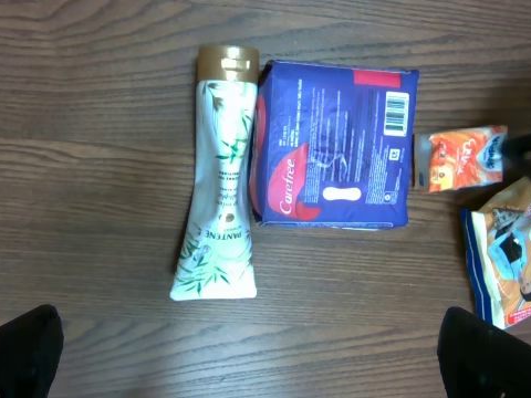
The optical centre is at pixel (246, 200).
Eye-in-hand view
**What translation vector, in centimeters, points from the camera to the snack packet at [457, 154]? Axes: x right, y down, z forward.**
(18.2, -4.0, 30.6)

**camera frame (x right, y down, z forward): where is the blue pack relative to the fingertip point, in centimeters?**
(6.5, -6.9, 17.3)

